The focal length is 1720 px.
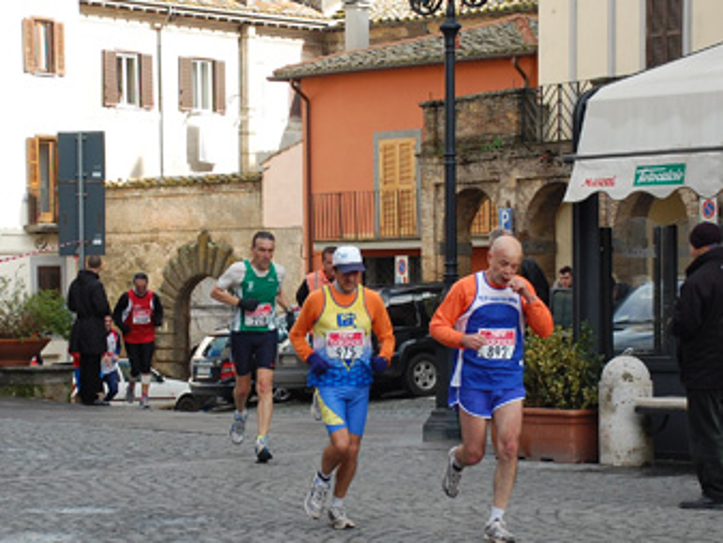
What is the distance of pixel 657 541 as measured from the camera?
9.84m

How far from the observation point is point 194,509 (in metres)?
11.1

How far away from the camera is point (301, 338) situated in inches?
418

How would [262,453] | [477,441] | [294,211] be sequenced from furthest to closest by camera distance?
1. [294,211]
2. [262,453]
3. [477,441]

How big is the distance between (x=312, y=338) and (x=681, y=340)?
8.87 feet

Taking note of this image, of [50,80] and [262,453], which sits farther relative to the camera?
[50,80]

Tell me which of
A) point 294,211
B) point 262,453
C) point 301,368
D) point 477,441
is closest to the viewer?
point 477,441

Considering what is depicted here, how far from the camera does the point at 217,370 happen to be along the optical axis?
28105 mm

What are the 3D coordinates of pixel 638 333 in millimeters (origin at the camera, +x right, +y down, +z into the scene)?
(2415, 545, 15075)

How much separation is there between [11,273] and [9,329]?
25.7 meters

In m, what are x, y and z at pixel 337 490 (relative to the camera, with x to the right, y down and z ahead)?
(-0.14, 1.32, 10.32)

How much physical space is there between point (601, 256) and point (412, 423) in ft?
18.7

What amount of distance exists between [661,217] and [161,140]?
36624mm

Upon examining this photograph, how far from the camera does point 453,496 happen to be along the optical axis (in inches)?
425

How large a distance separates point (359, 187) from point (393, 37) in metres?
7.37

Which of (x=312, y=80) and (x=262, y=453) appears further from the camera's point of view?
(x=312, y=80)

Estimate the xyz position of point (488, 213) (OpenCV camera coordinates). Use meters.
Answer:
(2.75, -1.26, 37.54)

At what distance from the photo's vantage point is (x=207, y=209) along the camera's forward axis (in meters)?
43.2

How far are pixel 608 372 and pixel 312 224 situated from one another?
2918 cm

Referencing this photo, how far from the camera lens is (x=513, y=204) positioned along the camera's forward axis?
112 ft

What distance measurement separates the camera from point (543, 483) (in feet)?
41.7

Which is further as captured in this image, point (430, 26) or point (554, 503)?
point (430, 26)

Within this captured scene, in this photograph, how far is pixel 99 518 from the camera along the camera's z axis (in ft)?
35.1
